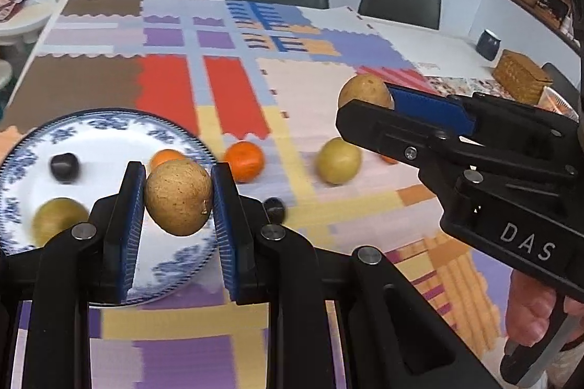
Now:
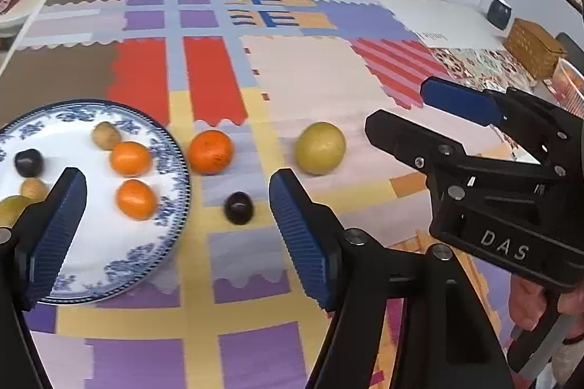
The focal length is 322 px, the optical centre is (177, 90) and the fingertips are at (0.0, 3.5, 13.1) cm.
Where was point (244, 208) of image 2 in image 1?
[280, 212]
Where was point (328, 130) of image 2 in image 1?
[345, 146]
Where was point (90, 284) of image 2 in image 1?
[139, 285]
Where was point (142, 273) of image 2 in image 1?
[191, 273]
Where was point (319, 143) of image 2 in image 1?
[337, 157]
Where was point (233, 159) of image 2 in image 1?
[263, 169]
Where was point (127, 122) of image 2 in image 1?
[161, 131]
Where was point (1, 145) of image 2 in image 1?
[32, 148]
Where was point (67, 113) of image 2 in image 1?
[100, 121]
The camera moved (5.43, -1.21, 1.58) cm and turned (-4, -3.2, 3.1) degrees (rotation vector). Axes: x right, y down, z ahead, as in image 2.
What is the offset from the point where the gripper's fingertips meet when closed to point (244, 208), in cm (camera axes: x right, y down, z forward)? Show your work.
Same point in image 1: (280, 212)
Lens distortion: too large to triangulate
Depth: about 24.1 cm
Right of the camera: about 5.3 cm
Down from the camera: about 9.4 cm
Offset = (right, down, depth) - fingertips = (5.3, 9.4, 24.1) - (0.0, 3.5, 13.1) = (5.3, 5.9, 11.0) cm
Between the fingers? no
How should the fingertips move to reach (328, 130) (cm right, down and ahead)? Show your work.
Same point in image 1: (345, 146)
Lens distortion: too large to triangulate
Depth: about 27.0 cm
Right of the camera: about 13.8 cm
Down from the camera: about 3.6 cm
Offset = (right, down, depth) - fingertips = (13.8, 3.6, 27.0) - (0.0, 3.5, 13.1) = (13.8, 0.1, 13.9) cm
Between the fingers? no
